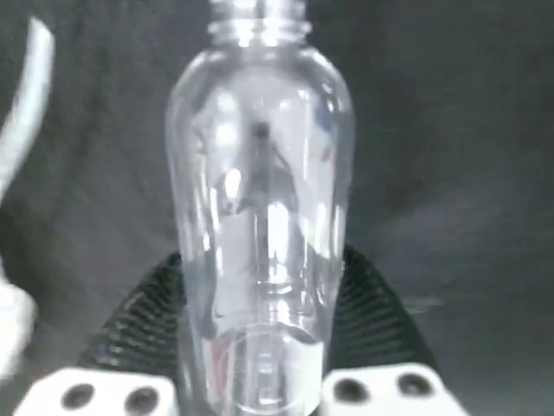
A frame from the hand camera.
Prompt: What's the range from the camera to the point at (530, 97)?
Response: Looks like 110 mm.

Prompt: Which is nearer to the camera, would you say: the point at (68, 344) or the point at (394, 85)?
Response: That's the point at (394, 85).

Prompt: depth of the point at (501, 347)
Response: I'd estimate 158 mm.

